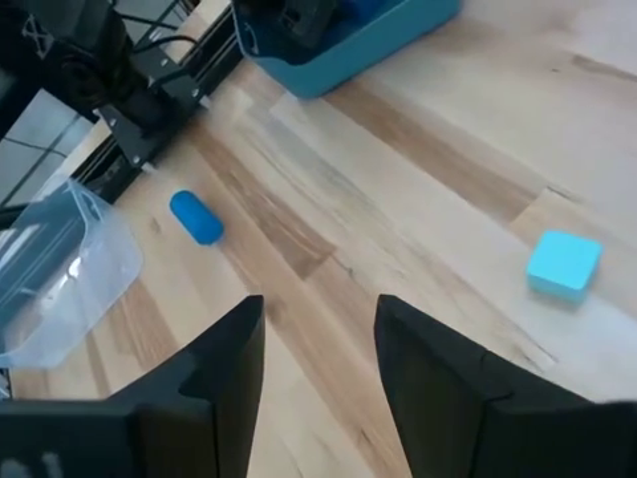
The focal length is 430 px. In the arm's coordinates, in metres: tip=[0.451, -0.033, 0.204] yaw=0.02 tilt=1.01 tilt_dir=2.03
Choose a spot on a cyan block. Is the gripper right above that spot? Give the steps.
Cyan block: pixel (564, 263)
Where the gripper would land: (489, 413)
Error right in the image ~ 0.061 m
Error up in the image ~ 0.071 m
Image right, in the arm's axes = (cos(yaw), sin(yaw)) = (cos(0.02), sin(0.02)) = (1.000, 0.020)
Image up, in the arm's axes = (-sin(yaw), cos(yaw)) = (-0.020, 1.000)
Move = error right * image right + error up * image up = 0.061 * (1.000, 0.020) + 0.071 * (-0.020, 1.000) = (0.060, 0.072) m
Target = tip + move = (0.451, -0.033) + (0.060, 0.072) = (0.511, 0.039) m
Distance to move = sqrt(0.060**2 + 0.072**2) = 0.094 m
Lined up (within 0.02 m)? 0.094 >= 0.02, so no
